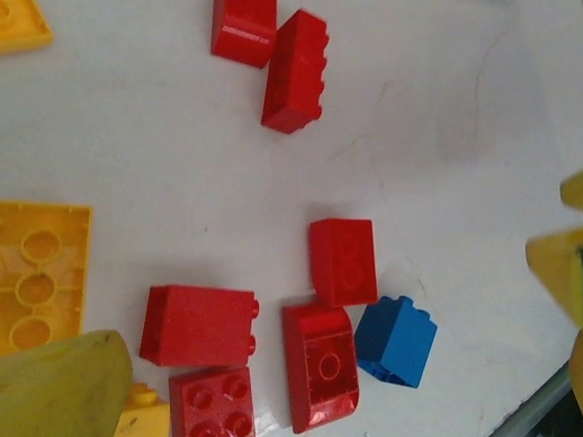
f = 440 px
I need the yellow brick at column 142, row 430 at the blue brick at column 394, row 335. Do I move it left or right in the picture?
right
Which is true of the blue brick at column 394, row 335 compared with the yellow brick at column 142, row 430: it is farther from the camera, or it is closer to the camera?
farther
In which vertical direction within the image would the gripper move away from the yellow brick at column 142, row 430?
up
